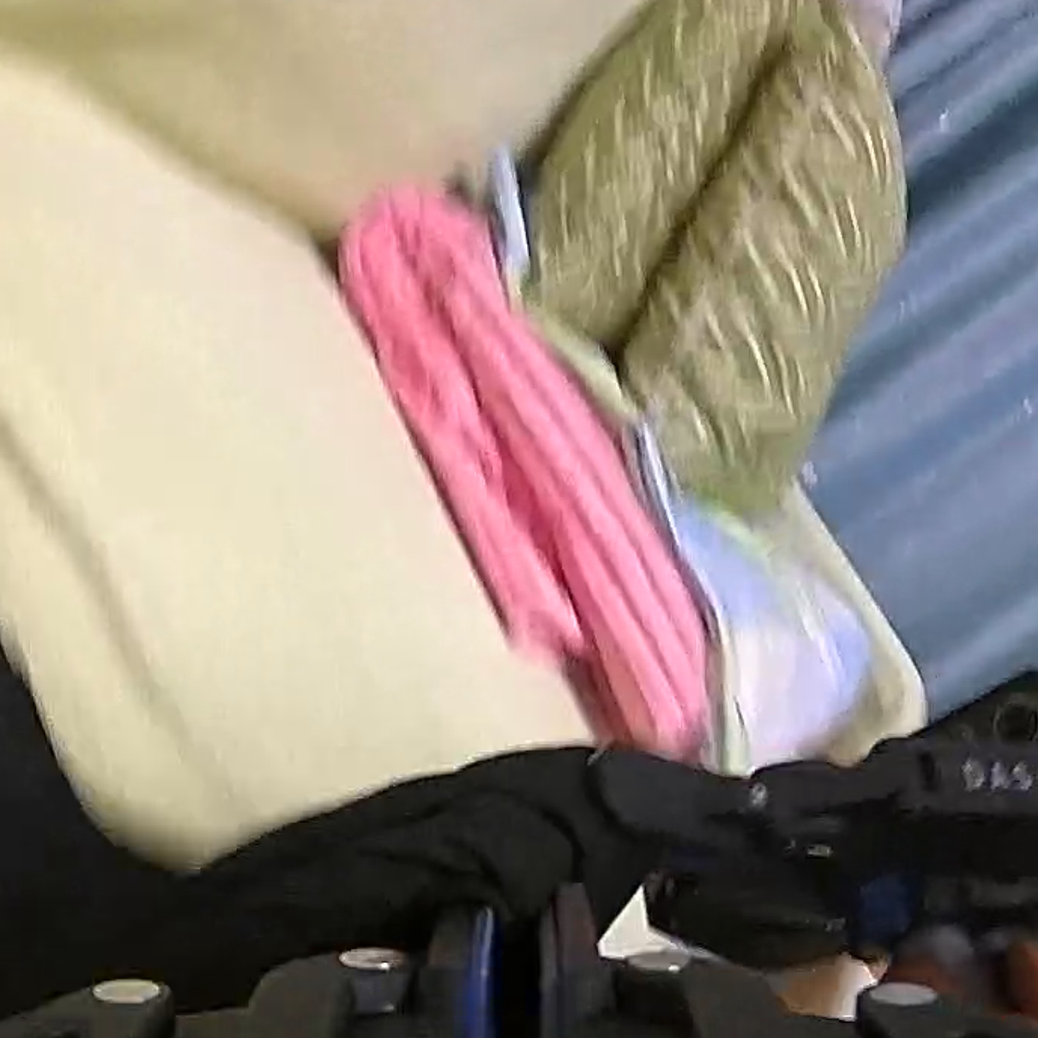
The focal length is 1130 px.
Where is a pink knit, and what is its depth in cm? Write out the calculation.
Position in the image: (580, 573)
Opposite edges: (452, 516), (612, 436)
Size in the image = √((612 − 452)² + (516 − 436)²) = 179 px
Real size ≈ 11.2 cm
Distance from the camera = focal length × real size ÷ size in the image = 1130 × 11.2 ÷ 179 = 70.7 cm
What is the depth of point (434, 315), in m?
0.719
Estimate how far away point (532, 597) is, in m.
0.642
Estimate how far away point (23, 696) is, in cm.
29.5
